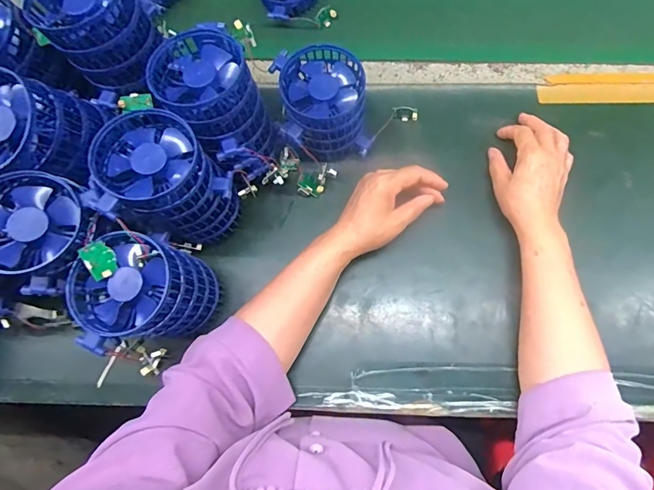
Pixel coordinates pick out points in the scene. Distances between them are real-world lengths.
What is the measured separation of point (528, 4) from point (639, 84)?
0.226m

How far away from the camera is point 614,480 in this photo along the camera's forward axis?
0.276 metres

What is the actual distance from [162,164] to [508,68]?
434 mm

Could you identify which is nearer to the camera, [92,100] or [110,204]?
[110,204]

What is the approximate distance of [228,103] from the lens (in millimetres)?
409

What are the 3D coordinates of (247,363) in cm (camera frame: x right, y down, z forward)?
(-7.5, 11.5, 41.6)

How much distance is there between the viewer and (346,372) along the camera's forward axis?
45.8 cm

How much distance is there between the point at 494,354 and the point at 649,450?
70.9 centimetres

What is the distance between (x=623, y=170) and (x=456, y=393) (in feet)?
1.101

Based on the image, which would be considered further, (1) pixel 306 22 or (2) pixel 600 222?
(1) pixel 306 22

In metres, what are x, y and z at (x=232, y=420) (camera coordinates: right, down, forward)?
(-0.087, 0.165, 0.404)

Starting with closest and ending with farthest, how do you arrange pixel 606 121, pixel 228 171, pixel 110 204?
1. pixel 110 204
2. pixel 228 171
3. pixel 606 121

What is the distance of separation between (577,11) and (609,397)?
2.166 feet

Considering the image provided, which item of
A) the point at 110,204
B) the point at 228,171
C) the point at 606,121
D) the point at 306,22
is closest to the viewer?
the point at 110,204

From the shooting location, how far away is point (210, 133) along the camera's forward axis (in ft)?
1.357

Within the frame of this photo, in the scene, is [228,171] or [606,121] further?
[606,121]

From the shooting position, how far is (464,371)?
17.22 inches

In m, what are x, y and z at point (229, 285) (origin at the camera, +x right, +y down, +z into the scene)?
(-0.114, 0.049, 0.513)

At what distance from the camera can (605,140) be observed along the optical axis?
48.6cm

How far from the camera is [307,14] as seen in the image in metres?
0.564

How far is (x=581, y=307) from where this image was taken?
39.4cm

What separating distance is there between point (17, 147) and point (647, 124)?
667mm

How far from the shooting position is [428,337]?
459 mm
